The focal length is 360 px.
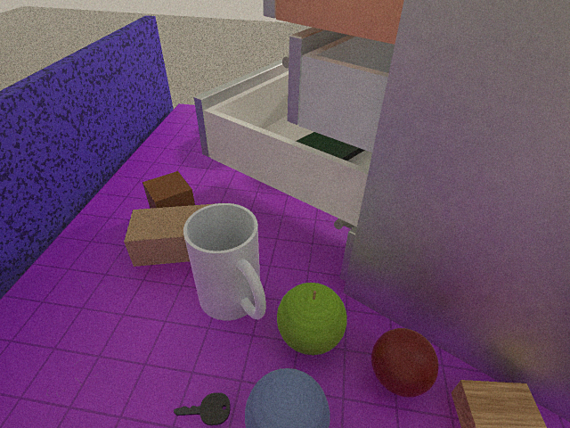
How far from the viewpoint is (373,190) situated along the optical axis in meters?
0.309

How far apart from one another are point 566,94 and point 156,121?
0.696 m

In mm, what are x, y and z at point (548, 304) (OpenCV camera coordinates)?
(196, 67, 267)

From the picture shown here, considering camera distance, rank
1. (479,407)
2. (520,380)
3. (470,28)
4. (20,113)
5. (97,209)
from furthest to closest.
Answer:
1. (97,209)
2. (20,113)
3. (520,380)
4. (479,407)
5. (470,28)

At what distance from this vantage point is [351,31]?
260mm

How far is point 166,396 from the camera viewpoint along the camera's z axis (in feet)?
1.057

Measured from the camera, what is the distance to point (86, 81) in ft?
1.708

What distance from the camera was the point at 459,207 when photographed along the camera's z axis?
0.883 ft

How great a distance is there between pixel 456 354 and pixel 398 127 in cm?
23.6

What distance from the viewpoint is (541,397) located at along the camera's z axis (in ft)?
1.040

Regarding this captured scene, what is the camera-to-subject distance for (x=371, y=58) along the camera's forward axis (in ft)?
1.275

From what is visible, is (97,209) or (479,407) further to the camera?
(97,209)

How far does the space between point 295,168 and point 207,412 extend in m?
0.239

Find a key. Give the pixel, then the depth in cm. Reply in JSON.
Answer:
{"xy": [208, 409], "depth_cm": 31.1}

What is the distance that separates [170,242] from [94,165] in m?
0.244

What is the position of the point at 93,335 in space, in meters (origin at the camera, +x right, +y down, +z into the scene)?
(-0.195, 0.124, 0.365)

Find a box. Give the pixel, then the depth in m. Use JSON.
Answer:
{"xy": [158, 234], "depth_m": 0.414}

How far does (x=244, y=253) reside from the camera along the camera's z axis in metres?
0.327

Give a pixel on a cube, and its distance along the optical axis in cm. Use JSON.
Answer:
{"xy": [168, 191], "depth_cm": 46.7}

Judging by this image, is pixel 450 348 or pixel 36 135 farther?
pixel 36 135

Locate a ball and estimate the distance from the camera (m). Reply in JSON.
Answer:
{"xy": [404, 362], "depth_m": 0.296}
